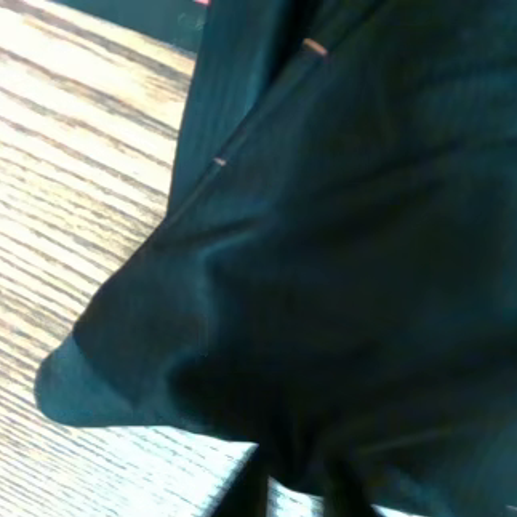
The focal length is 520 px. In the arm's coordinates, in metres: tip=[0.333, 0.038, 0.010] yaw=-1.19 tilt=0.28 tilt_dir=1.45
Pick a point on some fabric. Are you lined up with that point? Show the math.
Fabric: at (480, 239)
Where the gripper would land: (312, 428)
Offset right in the picture ≈ 0.029 m
Offset up in the picture ≈ 0.042 m
Picture right, in the arm's axes = (cos(yaw), sin(yaw)) = (cos(-1.19), sin(-1.19)) = (0.372, -0.928)
Picture up, in the arm's axes = (-sin(yaw), cos(yaw)) = (0.928, 0.372)
Move = offset right * picture right + offset up * picture up = 0.029 * (0.372, -0.928) + 0.042 * (0.928, 0.372) = (0.050, -0.011) m
Target = tip + move = (0.333, 0.038) + (0.050, -0.011) = (0.383, 0.027) m
Length of the move = sqrt(0.050^2 + (-0.011)^2) = 0.051 m
Lined up (within 0.02 m)? 0.051 >= 0.02, so no
